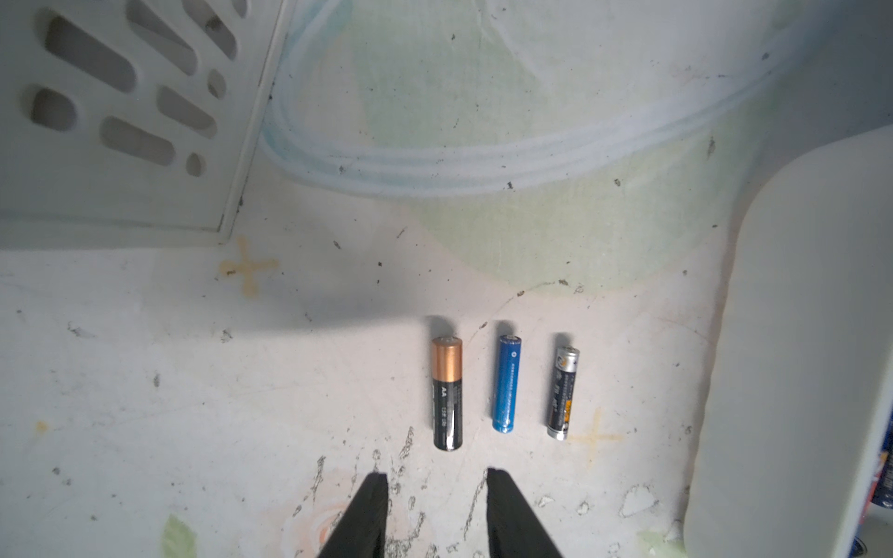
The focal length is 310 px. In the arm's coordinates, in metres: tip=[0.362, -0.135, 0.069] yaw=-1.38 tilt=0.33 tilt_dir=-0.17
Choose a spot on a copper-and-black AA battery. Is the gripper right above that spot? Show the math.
Copper-and-black AA battery: pixel (448, 394)
Where the gripper would land: (424, 385)
Error right in the image ≈ 0.010 m
Error up in the image ≈ 0.001 m
Image right, in the arm's axes = (cos(yaw), sin(yaw)) = (cos(-1.38), sin(-1.38)) = (0.190, -0.982)
Image up, in the arm's axes = (-sin(yaw), cos(yaw)) = (0.982, 0.190)
Move = error right * image right + error up * image up = 0.010 * (0.190, -0.982) + 0.001 * (0.982, 0.190) = (0.003, -0.010) m
New position = tip + move = (0.362, -0.135) + (0.003, -0.010) = (0.365, -0.145) m
Distance to move = sqrt(0.003^2 + (-0.010)^2) = 0.010 m
Lined up (within 0.02 m)? 0.010 < 0.02, so yes
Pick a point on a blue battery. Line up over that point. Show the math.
Blue battery: pixel (507, 384)
Where the gripper would land: (424, 385)
Error right in the image ≈ 0.038 m
Error up in the image ≈ 0.003 m
Image right, in the arm's axes = (cos(yaw), sin(yaw)) = (cos(-1.38), sin(-1.38)) = (0.190, -0.982)
Image up, in the arm's axes = (-sin(yaw), cos(yaw)) = (0.982, 0.190)
Move = error right * image right + error up * image up = 0.038 * (0.190, -0.982) + 0.003 * (0.982, 0.190) = (0.010, -0.037) m
New position = tip + move = (0.362, -0.135) + (0.010, -0.037) = (0.372, -0.172) m
Distance to move = sqrt(0.010^2 + (-0.037)^2) = 0.038 m
Lined up before the move (within 0.02 m)? 0.038 >= 0.02, so no
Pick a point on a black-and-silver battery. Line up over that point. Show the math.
Black-and-silver battery: pixel (563, 394)
Where the gripper would land: (424, 385)
Error right in the image ≈ 0.067 m
Error up in the image ≈ -0.003 m
Image right, in the arm's axes = (cos(yaw), sin(yaw)) = (cos(-1.38), sin(-1.38)) = (0.190, -0.982)
Image up, in the arm's axes = (-sin(yaw), cos(yaw)) = (0.982, 0.190)
Move = error right * image right + error up * image up = 0.067 * (0.190, -0.982) + (-0.003) * (0.982, 0.190) = (0.010, -0.066) m
New position = tip + move = (0.362, -0.135) + (0.010, -0.066) = (0.372, -0.201) m
Distance to move = sqrt(0.010^2 + (-0.066)^2) = 0.067 m
Lined up before the move (within 0.02 m)? 0.067 >= 0.02, so no
